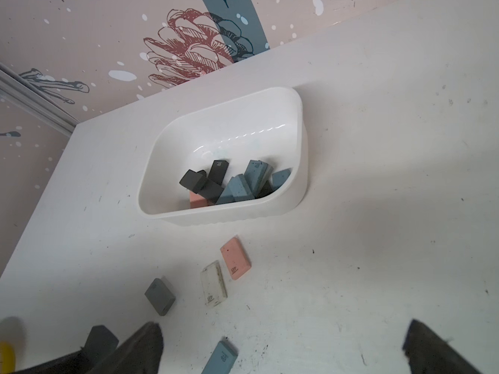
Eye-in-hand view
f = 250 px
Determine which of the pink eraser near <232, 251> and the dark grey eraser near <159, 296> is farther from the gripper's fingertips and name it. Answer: dark grey eraser
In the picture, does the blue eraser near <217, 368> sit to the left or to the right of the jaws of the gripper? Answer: left
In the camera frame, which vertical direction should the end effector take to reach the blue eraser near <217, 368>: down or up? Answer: down
